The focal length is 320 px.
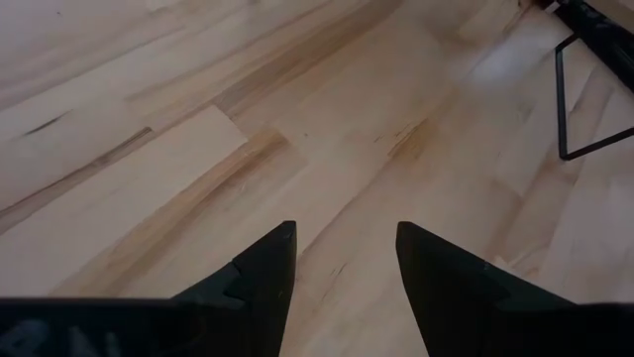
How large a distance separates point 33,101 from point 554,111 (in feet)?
1.780

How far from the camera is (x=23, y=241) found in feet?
0.616

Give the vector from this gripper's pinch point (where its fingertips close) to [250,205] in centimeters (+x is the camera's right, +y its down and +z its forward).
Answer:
(-6.2, -0.1, 13.1)

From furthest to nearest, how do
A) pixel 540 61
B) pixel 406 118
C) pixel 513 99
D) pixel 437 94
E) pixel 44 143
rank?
pixel 540 61, pixel 513 99, pixel 437 94, pixel 406 118, pixel 44 143

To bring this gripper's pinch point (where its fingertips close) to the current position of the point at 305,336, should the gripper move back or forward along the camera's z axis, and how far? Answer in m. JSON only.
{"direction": "forward", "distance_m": 0.113}

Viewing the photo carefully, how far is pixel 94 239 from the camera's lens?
0.656ft

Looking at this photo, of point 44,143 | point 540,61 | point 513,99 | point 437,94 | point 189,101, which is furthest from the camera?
point 540,61

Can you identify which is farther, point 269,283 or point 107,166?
point 107,166

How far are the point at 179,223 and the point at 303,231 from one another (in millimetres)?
89

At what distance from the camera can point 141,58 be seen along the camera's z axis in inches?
9.85

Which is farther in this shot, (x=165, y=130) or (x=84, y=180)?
(x=165, y=130)

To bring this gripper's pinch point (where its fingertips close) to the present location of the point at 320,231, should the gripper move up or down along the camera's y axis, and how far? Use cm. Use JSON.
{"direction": "down", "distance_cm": 2.0}

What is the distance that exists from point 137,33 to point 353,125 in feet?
0.639

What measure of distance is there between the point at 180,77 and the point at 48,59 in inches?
3.45

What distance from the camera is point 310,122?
0.283 m

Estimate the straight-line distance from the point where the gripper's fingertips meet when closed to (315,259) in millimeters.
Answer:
140

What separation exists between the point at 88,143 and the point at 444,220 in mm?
291

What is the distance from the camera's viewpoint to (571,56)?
1.575 ft

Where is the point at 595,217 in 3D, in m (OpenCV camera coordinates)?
(0.325, 0.042, 0.373)

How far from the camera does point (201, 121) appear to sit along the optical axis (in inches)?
9.82

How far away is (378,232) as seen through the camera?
269 mm

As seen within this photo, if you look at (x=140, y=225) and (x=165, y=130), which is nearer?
(x=140, y=225)

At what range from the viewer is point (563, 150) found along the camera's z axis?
393 mm

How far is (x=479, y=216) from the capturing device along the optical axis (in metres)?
0.313

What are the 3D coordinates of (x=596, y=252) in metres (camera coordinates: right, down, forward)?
(0.309, 0.079, 0.353)

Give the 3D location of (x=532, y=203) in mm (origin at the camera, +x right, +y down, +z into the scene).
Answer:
(231, 24, 344)

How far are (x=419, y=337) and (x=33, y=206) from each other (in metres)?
0.281
